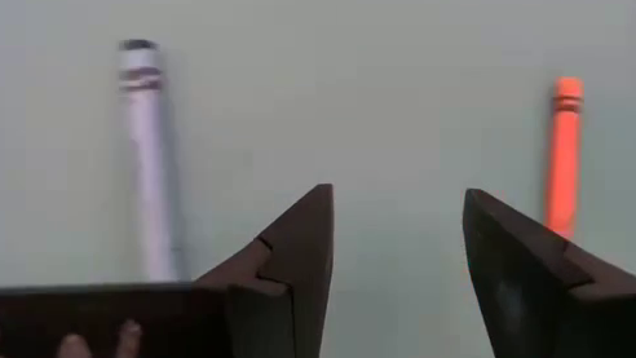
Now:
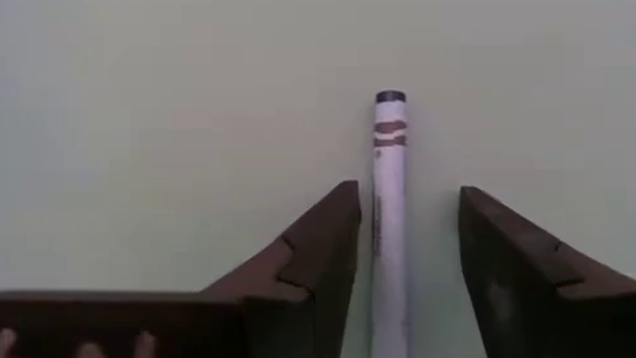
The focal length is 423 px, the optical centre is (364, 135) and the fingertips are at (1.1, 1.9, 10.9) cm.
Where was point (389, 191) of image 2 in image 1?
[143, 134]
